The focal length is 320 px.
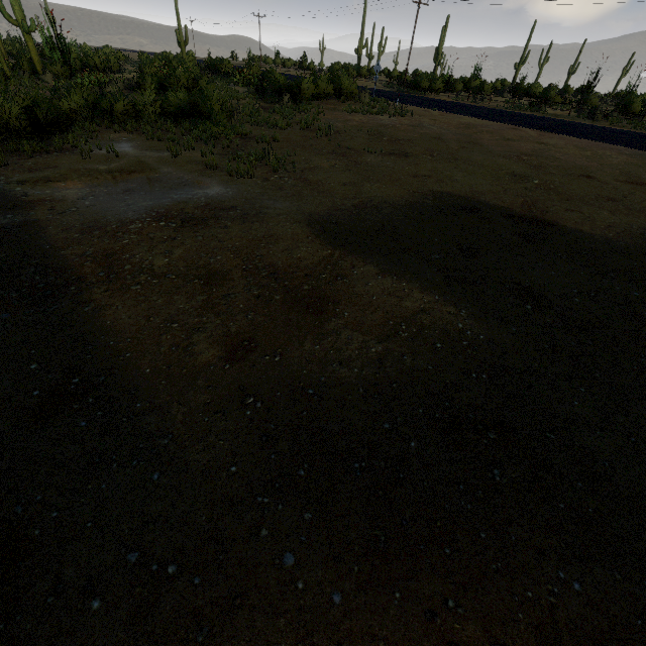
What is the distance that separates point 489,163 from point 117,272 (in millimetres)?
13850

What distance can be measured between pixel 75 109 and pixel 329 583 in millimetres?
20804

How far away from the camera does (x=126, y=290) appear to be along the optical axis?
16.5 feet

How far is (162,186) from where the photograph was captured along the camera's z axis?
9.12m

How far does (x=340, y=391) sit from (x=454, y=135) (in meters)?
18.6

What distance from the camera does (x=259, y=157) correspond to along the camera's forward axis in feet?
38.2

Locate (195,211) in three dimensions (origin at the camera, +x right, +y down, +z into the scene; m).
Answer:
(-3.00, -2.62, 7.60)

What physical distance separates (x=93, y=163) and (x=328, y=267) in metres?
9.91

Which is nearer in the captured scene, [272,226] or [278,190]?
[272,226]

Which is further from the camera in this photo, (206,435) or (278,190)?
(278,190)

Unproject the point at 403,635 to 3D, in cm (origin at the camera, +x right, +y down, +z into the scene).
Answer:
(53, 206, 213)

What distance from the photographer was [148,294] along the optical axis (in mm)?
5031

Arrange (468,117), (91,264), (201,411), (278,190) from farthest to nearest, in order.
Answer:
(468,117) → (278,190) → (91,264) → (201,411)

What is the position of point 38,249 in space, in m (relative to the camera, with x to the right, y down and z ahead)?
(-5.18, -1.33, 5.89)

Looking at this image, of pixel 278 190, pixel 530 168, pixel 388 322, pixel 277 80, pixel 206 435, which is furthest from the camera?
pixel 277 80

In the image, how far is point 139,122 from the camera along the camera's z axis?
51.8 ft

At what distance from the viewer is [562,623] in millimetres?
2217

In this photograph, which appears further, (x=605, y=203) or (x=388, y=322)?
(x=605, y=203)

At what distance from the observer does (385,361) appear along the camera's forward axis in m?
4.09

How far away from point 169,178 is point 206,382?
8.49 metres

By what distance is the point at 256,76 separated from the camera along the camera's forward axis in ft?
101

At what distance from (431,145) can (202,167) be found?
10607mm

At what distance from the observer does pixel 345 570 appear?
2393 millimetres
